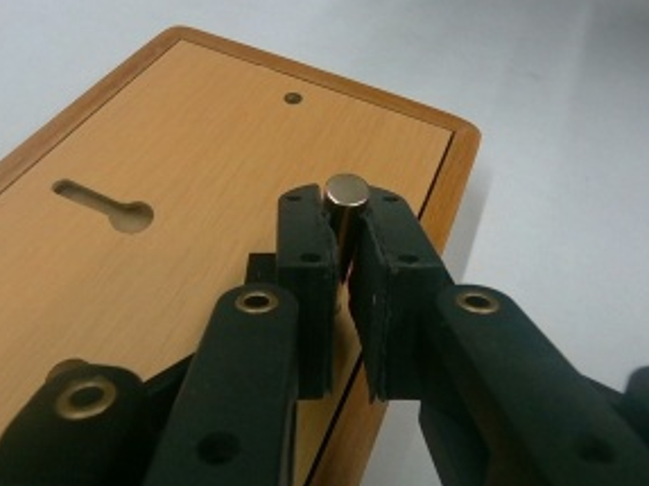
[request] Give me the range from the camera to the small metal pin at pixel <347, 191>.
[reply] 9.7 centimeters.
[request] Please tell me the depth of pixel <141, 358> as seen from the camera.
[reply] Around 10.6 centimeters.
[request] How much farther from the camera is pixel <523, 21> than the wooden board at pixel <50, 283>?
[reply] Around 15.2 centimeters deeper.
